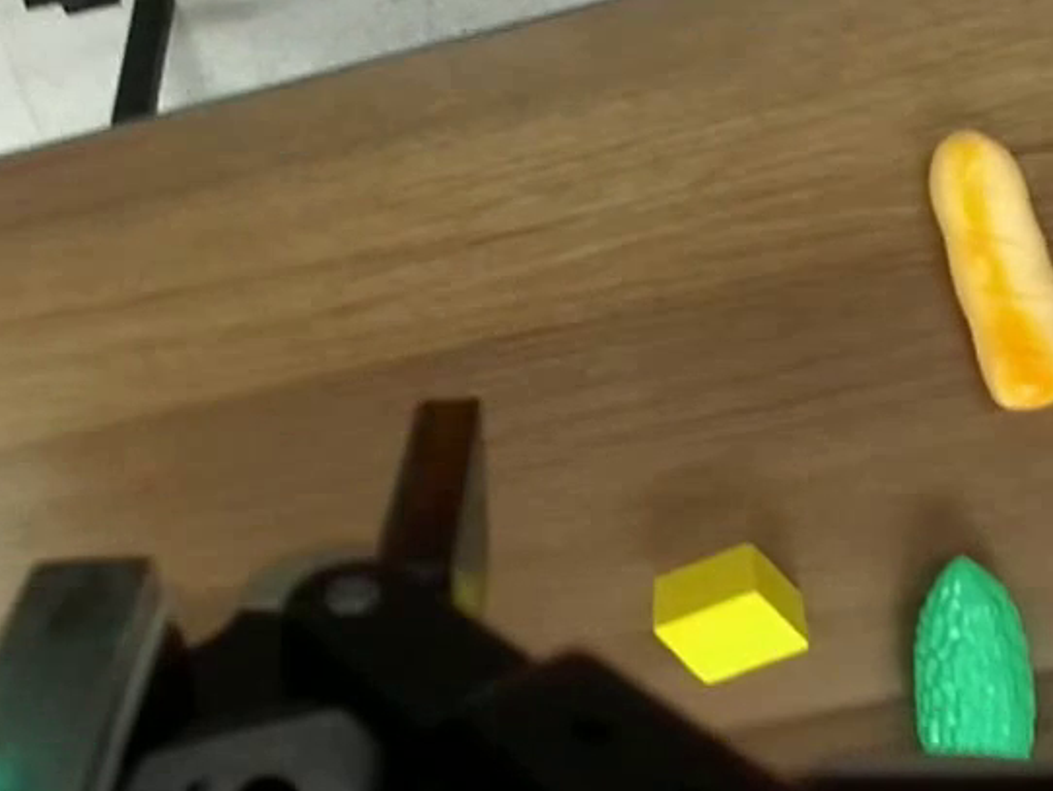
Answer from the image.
The true width of the yellow cube seen at (729, 605) is 5.3 cm.
